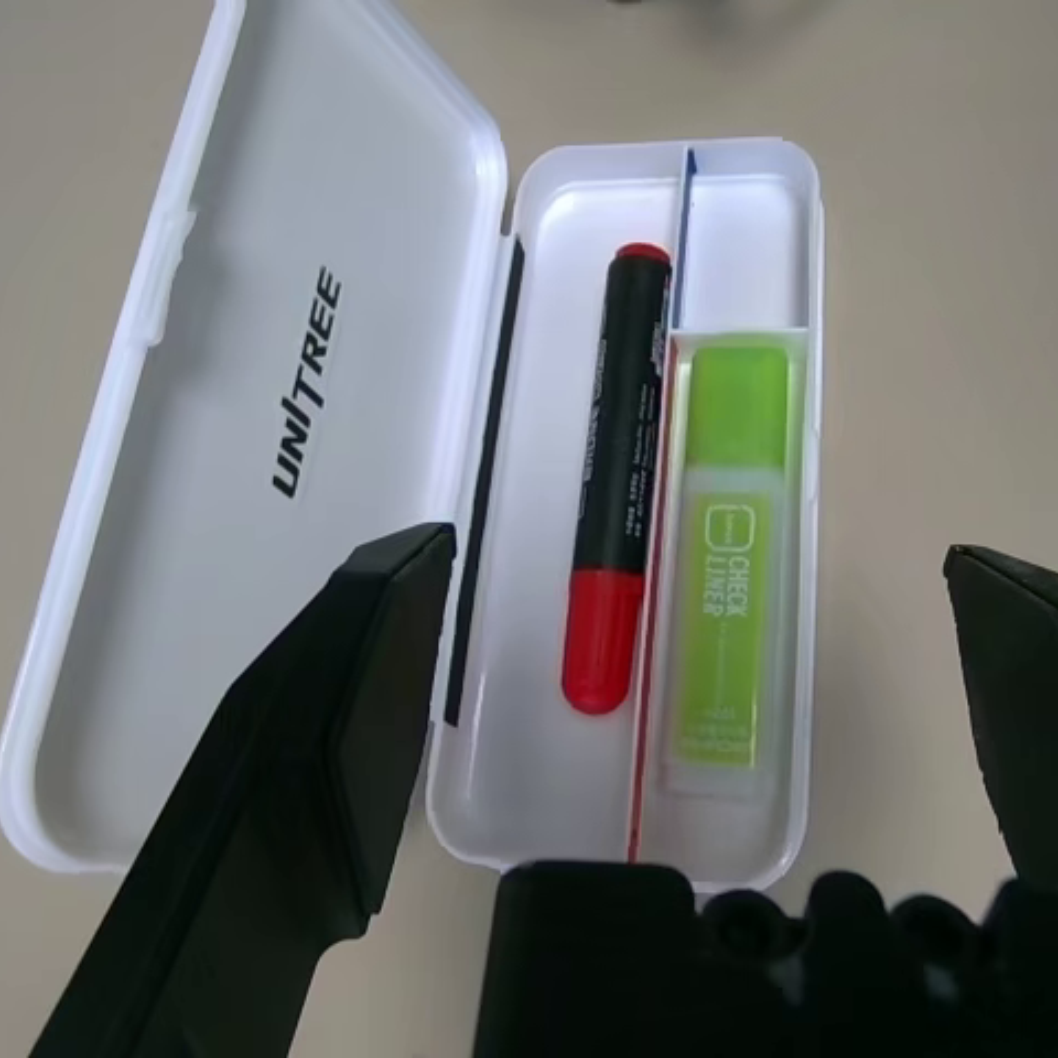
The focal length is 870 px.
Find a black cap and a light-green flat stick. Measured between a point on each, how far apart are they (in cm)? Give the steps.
Black cap: pixel (609, 516), depth ≈ 21.2 cm
Light-green flat stick: pixel (730, 549), depth ≈ 20.7 cm
Offset in the image plane ≈ 3.0 cm
Depth offset = 21.2 - 20.7 = 0.5 cm
Distance = √(offset in the image plane² + depth offset²) = √(3.0² + 0.5²) = 3.0 cm
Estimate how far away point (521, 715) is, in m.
0.213
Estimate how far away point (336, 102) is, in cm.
20.2
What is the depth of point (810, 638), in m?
0.209
